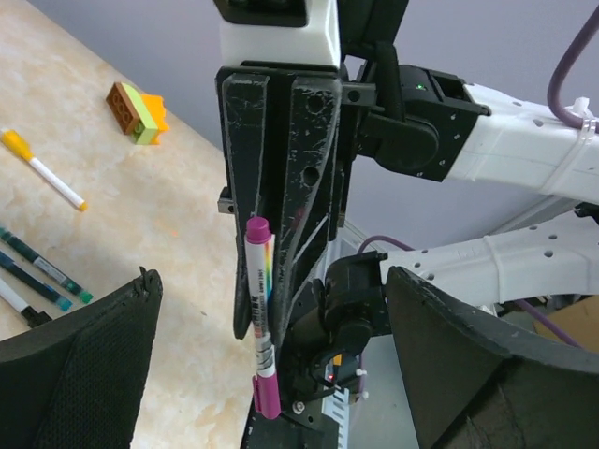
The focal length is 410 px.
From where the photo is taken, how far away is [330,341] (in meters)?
0.44

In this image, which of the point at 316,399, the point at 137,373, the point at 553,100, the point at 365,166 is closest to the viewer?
the point at 137,373

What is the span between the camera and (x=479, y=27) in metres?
0.55

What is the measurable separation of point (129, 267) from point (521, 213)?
633mm

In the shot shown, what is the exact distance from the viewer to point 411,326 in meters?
0.12

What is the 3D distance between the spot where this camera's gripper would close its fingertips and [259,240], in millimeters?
24

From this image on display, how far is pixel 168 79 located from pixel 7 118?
0.27m

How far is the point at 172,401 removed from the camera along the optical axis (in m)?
0.36

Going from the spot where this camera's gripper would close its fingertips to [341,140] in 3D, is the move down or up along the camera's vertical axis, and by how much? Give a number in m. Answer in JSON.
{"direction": "up", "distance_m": 0.064}

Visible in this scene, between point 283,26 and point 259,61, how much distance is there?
0.066 feet

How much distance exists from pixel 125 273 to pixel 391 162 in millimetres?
286

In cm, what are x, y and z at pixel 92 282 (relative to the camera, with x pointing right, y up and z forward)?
(-19.8, -5.5, 37.4)

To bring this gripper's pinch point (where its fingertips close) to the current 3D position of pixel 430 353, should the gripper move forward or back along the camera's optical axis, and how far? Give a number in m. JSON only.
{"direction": "back", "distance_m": 0.041}

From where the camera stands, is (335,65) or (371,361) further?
(371,361)

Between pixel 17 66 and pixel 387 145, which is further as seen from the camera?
pixel 17 66

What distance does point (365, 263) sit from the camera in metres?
0.44

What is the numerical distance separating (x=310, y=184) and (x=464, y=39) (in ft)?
1.59

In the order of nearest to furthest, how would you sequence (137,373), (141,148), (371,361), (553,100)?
(137,373)
(553,100)
(141,148)
(371,361)

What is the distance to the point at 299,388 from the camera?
1.458 feet

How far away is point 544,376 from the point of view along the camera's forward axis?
0.06 meters

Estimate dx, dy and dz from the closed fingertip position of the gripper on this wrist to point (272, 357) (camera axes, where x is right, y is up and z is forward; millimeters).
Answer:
(-5, -51, 63)

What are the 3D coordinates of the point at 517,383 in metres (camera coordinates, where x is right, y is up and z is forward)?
(0.037, -0.027, 0.070)

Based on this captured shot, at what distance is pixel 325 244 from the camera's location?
23.8cm

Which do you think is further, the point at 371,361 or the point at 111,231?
the point at 371,361

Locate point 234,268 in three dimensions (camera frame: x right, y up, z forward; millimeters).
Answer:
(-83, -57, 512)

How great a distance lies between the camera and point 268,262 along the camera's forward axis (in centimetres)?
17.5

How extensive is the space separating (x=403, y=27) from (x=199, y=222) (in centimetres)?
38.2
